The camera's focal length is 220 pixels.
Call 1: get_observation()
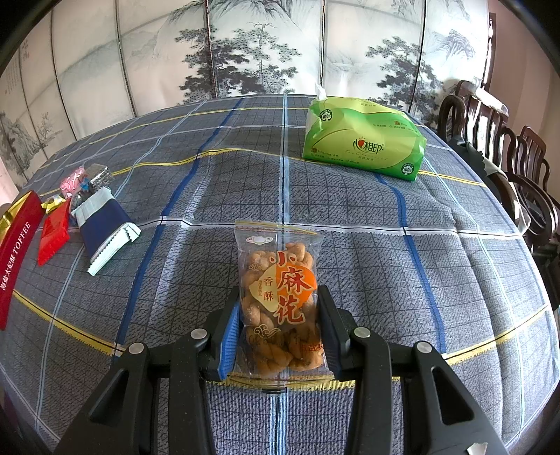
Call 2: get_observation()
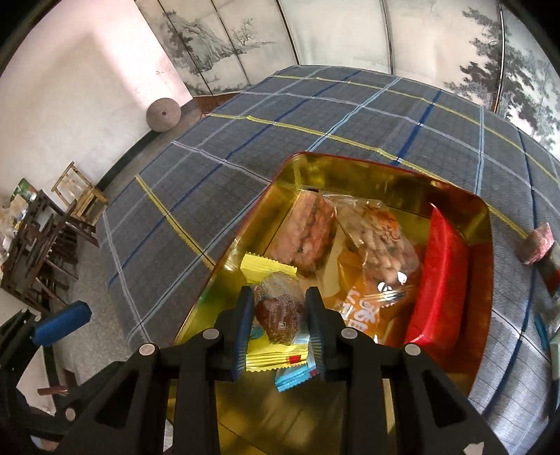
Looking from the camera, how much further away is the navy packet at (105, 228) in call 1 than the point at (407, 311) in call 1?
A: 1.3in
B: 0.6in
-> A
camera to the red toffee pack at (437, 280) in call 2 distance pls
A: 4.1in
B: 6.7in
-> A
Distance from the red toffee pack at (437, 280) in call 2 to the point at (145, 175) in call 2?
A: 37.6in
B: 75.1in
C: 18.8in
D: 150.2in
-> C
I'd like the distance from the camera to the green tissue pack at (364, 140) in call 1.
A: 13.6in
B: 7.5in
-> B
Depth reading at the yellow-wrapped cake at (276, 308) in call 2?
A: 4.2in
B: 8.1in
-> A
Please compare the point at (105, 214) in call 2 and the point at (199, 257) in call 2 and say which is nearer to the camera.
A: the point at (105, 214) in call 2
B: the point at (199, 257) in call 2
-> B
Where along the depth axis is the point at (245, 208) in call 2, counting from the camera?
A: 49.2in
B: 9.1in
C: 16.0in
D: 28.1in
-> B
